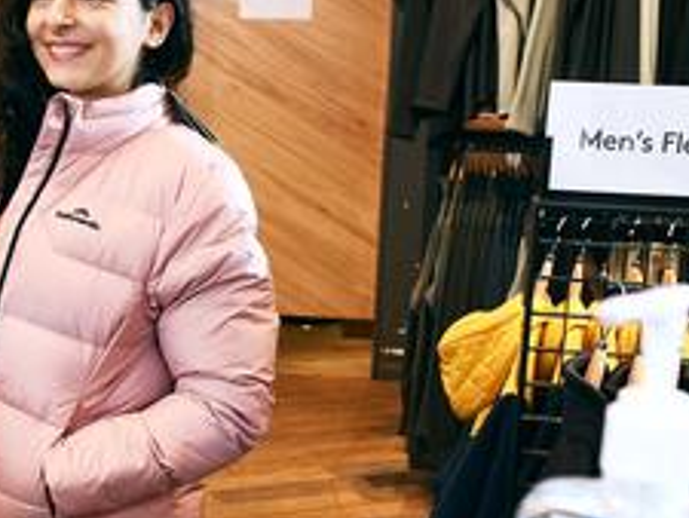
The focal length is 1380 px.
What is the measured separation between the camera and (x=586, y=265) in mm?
2200

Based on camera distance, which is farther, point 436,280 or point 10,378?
point 436,280

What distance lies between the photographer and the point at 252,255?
158 centimetres

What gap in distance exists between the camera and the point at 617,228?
7.21 ft

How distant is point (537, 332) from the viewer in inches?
83.3

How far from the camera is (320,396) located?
18.4 feet

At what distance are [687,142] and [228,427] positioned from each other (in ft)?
2.27

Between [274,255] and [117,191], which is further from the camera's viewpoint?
[274,255]

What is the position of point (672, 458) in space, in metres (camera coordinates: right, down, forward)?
(0.15, 0.09, 0.66)

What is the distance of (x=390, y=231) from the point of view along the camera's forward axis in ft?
19.2

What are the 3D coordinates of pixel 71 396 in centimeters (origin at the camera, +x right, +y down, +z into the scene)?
(-31, 16, 154)

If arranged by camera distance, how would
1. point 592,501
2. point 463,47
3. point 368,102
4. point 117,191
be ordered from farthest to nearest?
point 368,102 > point 463,47 > point 117,191 > point 592,501

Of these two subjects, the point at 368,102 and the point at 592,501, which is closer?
the point at 592,501

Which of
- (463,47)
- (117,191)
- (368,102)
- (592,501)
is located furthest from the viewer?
(368,102)

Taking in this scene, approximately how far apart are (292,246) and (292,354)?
632mm

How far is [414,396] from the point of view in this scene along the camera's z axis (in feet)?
15.5

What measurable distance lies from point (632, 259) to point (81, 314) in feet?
3.46

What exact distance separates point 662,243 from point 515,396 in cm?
49

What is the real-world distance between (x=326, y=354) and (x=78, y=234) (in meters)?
4.75

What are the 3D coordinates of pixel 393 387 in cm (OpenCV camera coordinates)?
(19, 53, 576)

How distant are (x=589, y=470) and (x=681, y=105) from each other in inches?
19.6

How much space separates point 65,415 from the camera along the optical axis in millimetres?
1544

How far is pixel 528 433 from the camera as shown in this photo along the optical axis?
1865mm
